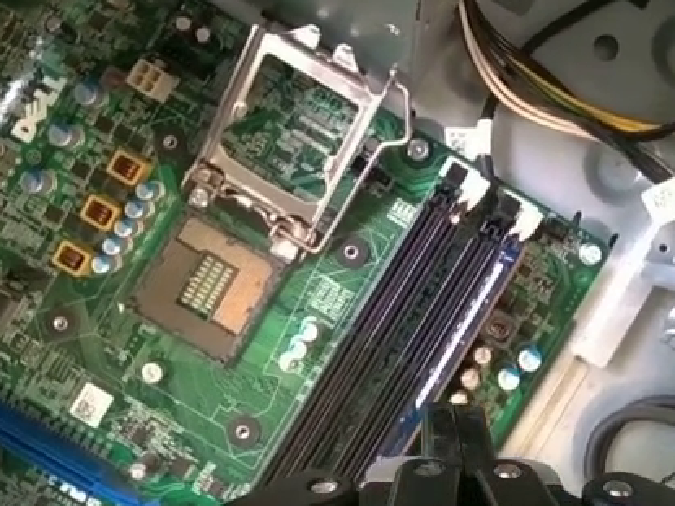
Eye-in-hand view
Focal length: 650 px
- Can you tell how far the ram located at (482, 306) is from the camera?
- About 0.197m.
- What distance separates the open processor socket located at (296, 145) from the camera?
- About 0.229m.
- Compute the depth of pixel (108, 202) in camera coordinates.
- About 0.228m.
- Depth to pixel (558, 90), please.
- About 0.220m.
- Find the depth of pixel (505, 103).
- About 0.220m.
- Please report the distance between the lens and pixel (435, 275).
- About 0.222m.
